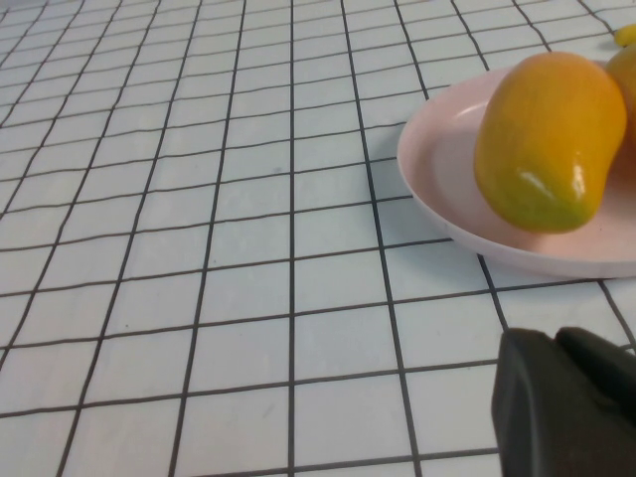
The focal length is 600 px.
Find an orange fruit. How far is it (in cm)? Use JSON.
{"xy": [552, 139], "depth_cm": 26.2}
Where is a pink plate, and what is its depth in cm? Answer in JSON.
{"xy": [447, 190], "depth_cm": 33.2}
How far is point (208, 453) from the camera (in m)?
0.241
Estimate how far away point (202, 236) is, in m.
0.345
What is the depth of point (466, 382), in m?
0.244
